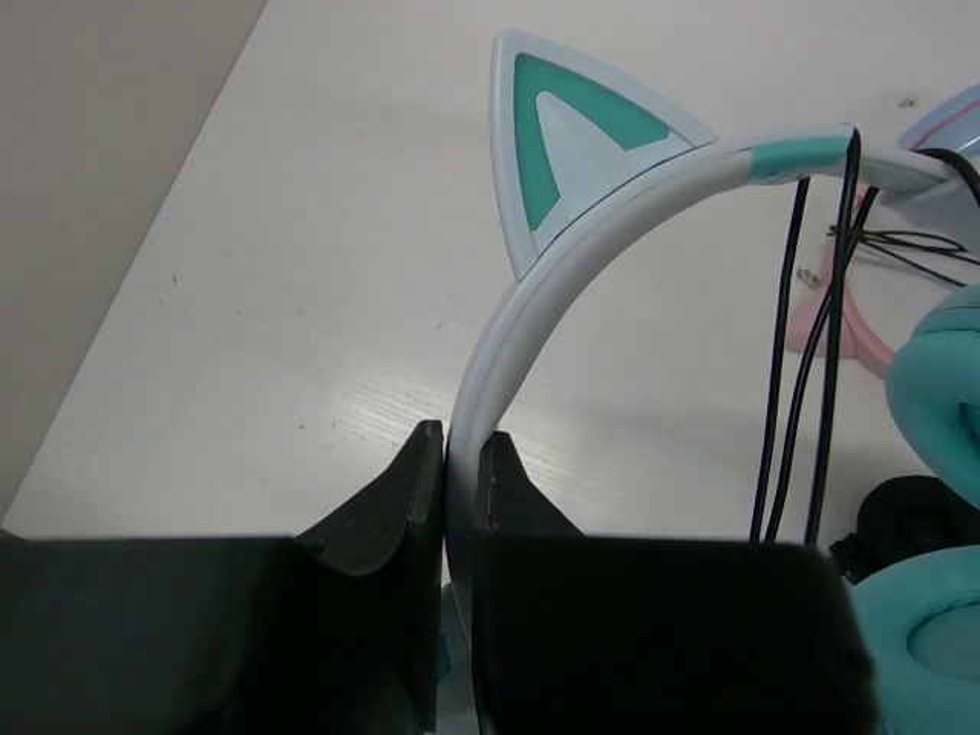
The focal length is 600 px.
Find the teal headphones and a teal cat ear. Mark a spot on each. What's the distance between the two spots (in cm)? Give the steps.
Teal headphones: at (601, 160), depth ≈ 13.3 cm
Teal cat ear: at (576, 126), depth ≈ 13.4 cm
Gap in the image plane ≈ 1.0 cm
Depth gap = 13.4 - 13.3 = 0.1 cm
Straight-line distance = √(gap in the image plane² + depth gap²) = √(1.0² + 0.1²) = 1.0 cm
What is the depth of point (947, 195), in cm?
14.0
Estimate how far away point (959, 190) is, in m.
0.14
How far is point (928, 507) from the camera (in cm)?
34.5
